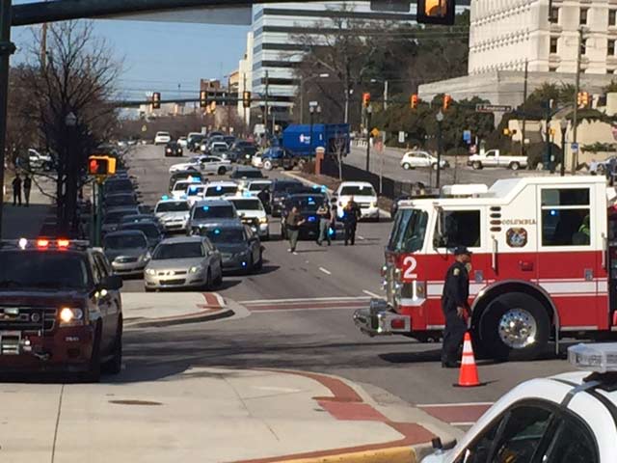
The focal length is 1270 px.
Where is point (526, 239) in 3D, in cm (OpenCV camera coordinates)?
(317, 12, 1847)

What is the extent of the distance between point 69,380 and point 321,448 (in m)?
5.81

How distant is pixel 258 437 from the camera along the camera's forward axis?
11.5 meters

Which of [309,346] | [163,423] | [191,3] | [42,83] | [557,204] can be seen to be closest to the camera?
[163,423]

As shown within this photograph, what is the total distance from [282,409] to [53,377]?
377 cm

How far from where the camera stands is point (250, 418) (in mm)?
12781

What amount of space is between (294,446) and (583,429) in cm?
733

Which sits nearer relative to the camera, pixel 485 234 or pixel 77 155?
pixel 485 234

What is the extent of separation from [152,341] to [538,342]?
25.6ft

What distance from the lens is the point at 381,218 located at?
59.7m

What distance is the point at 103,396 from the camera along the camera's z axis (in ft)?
45.4

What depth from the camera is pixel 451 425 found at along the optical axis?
13.2 metres

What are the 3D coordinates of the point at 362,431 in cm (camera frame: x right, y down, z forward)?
(50, 187, 1190)

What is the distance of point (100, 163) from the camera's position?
30500mm

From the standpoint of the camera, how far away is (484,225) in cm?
1853

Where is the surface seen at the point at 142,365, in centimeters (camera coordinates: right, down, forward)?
(-249, 200, 1906)

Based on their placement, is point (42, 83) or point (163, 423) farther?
point (42, 83)

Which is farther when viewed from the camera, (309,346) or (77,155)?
(77,155)

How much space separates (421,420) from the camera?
13391 mm

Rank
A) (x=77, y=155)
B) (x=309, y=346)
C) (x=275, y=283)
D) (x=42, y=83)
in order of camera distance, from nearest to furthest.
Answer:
(x=309, y=346) → (x=275, y=283) → (x=77, y=155) → (x=42, y=83)

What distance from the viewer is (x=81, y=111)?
55844 mm

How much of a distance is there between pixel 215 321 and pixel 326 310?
3.29 m

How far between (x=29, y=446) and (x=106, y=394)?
338cm
